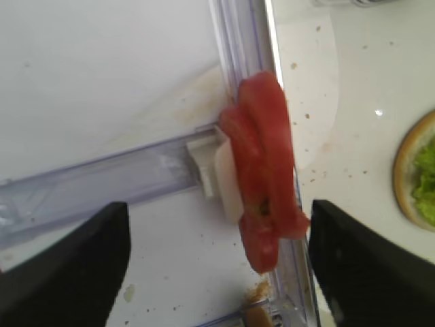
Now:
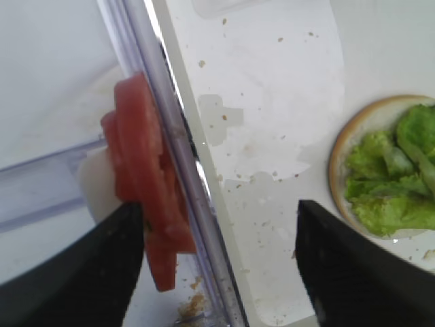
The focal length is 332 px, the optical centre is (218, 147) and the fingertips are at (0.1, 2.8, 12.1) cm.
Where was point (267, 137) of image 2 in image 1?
[343, 135]
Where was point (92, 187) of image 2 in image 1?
[224, 175]
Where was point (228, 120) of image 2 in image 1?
[310, 118]
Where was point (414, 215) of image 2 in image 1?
out of view
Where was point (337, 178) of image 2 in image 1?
[404, 175]
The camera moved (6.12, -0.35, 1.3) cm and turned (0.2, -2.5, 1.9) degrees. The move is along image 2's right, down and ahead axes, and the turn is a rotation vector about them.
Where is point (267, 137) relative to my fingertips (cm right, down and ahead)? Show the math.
Same point in image 1: (343, 135)
Lens distortion: small
With the camera's turn undone = (343, 135) rotated by (-0.2, 2.5, -1.9) degrees = (359, 132)
Parallax in x = 359 - 267 = 92 px
Pixels from centre = 359 - 218 = 141 px
Depth = (focal length × move right - pixels from centre × move ahead) / parallax = (332 × 6.12 - 141 × 1.3) / 92 = (2031.84 - 183.3) / 92 = 1848.54 / 92 = 20.1 cm
Right of the camera = (x - centre x) × depth / focal length = (267 - 218) × 20.1 / 332 = 3.0 cm
Down from the camera = (y - centre y) × depth / focal length = (137 - 147) × 20.1 / 332 = -0.6 cm
From the fingertips = (right, down, depth) - fingertips = (3.0, -0.6, 20.1) - (0.1, 2.8, 12.1) = (2.9, -3.4, 8.0) cm
Between the fingers? no
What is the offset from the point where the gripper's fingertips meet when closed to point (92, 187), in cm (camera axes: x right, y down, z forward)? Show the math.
Same point in image 1: (224, 175)
Lens distortion: small
With the camera's turn undone = (224, 175) rotated by (-0.2, 2.5, -1.9) degrees = (239, 176)
Parallax in x = 239 - 92 = 147 px
Pixels from centre = 239 - 218 = 21 px
Depth = (focal length × move right - pixels from centre × move ahead) / parallax = (332 × 6.12 - 21 × 1.3) / 147 = (2031.84 - 27.3) / 147 = 2004.54 / 147 = 13.6 cm
Right of the camera = (x - centre x) × depth / focal length = (92 - 218) × 13.6 / 332 = -5.2 cm
Down from the camera = (y - centre y) × depth / focal length = (187 - 147) × 13.6 / 332 = 1.6 cm
From the fingertips = (right, down, depth) - fingertips = (-5.2, 1.6, 13.6) - (0.1, 2.8, 12.1) = (-5.3, -1.2, 1.5) cm
Between the fingers? no
